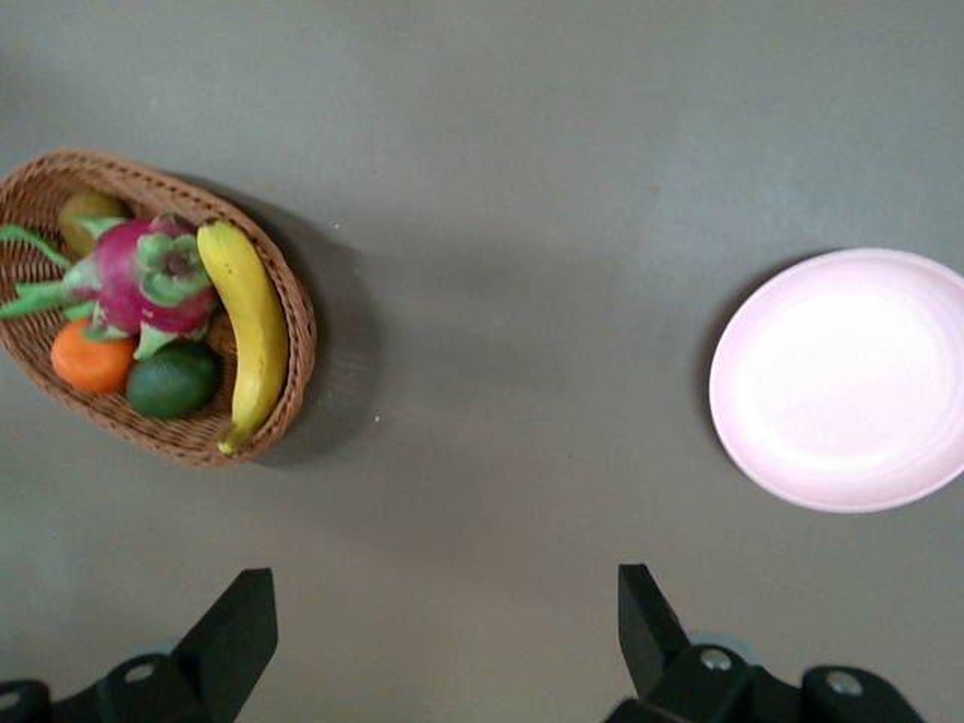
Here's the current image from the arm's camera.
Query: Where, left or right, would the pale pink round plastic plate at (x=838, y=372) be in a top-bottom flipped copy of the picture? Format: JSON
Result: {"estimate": "right"}
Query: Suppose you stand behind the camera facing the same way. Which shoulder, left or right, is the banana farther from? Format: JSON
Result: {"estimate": "right"}
